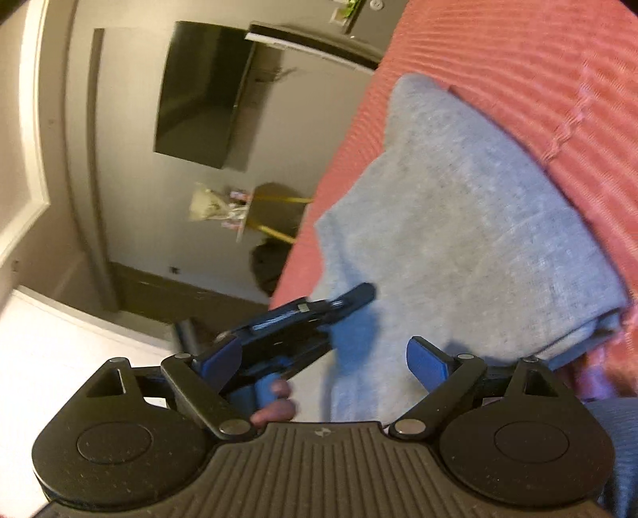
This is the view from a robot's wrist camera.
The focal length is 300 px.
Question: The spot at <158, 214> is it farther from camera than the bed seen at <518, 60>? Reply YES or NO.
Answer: YES

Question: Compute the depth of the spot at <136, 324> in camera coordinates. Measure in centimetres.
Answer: About 336 centimetres.

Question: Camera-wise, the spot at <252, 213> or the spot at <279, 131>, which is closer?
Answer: The spot at <279, 131>, it seems.

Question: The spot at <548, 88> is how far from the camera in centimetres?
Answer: I'd say 12 centimetres.

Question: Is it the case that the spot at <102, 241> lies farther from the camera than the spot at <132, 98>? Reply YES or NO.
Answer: YES

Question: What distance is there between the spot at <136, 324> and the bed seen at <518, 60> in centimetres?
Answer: Somewhere around 428 centimetres.

